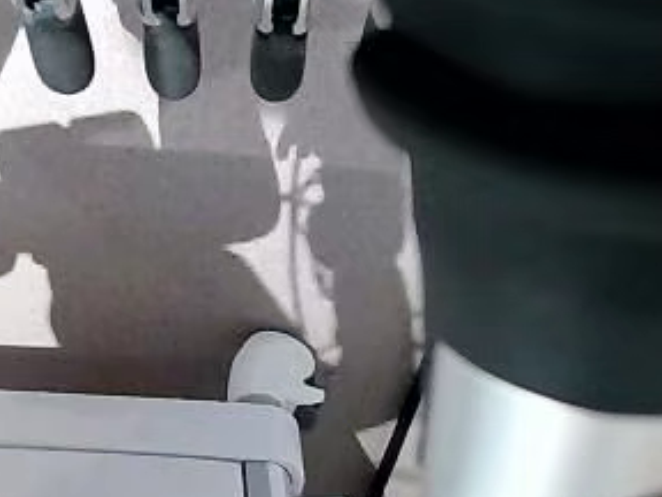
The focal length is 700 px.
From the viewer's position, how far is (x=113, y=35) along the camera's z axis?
64.8 cm

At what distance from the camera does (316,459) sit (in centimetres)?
85.3

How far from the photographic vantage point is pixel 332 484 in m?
0.87

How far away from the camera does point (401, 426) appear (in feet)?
2.83

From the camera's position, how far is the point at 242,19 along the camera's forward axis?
659mm

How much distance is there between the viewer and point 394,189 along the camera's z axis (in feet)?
2.42

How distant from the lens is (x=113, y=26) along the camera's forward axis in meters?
0.65
